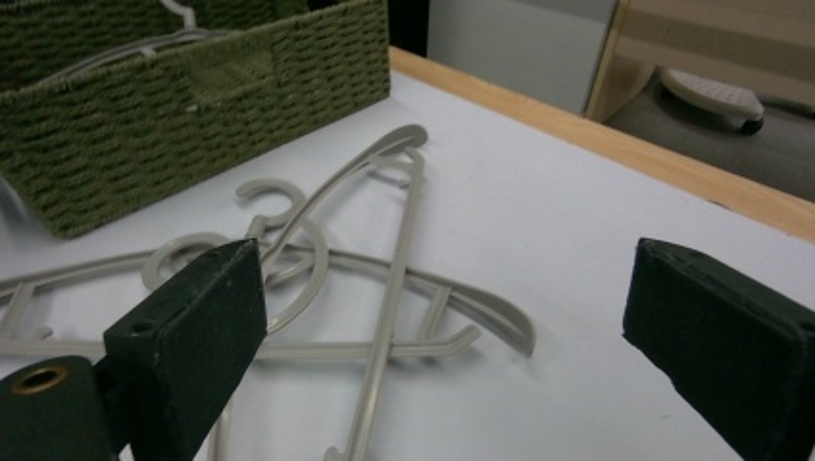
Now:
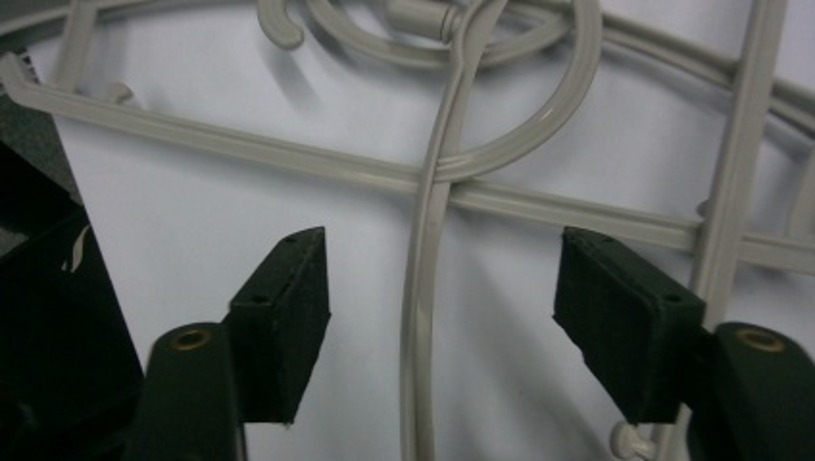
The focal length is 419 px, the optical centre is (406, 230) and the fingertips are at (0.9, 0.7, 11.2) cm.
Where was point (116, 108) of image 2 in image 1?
[39, 342]
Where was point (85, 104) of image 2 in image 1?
[17, 344]
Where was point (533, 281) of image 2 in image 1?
[302, 395]
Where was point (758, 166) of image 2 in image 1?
[413, 307]
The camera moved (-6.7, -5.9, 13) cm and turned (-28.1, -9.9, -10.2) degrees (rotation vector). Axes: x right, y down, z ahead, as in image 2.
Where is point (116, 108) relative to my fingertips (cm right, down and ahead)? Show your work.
In image 1: (39, 342)
Lens distortion: small, but the point shifts too little to triangulate reliably
Depth by eye ≈ 17.0 cm
Right of the camera = (x - centre x) · depth / focal length = (116 - 406) · 17.0 / 419 = -11.8 cm
Down from the camera = (y - centre y) · depth / focal length = (108 - 230) · 17.0 / 419 = -4.9 cm
From the fingertips = (right, down, depth) - fingertips = (-11.8, -4.9, 17.0) - (0.9, 0.7, 11.2) = (-12.7, -5.6, 5.8) cm
Between the fingers? no
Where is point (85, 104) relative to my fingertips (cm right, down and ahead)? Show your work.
In image 1: (17, 344)
Lens distortion: small
Corrected for the turn = (17, 344) rotated by (28.1, 9.9, 10.2) degrees = (131, 75)
Disparity in x = 131 - 85 = 46 px
Pixels from centre = 131 - 406 = -275 px
Depth = (focal length · move right - pixels from centre · move ahead) / disparity = (419 · (-6.7) - (-275) · 13) / 46 = (-2807.3 - (-3575)) / 46 = 767.7 / 46 = 16.7 cm
Right of the camera = (x - centre x) · depth / focal length = (85 - 406) · 16.7 / 419 = -12.8 cm
Down from the camera = (y - centre y) · depth / focal length = (104 - 230) · 16.7 / 419 = -5.0 cm
From the fingertips = (right, down, depth) - fingertips = (-12.8, -5.0, 16.7) - (0.9, 0.7, 11.2) = (-13.7, -5.7, 5.5) cm
Between the fingers? no
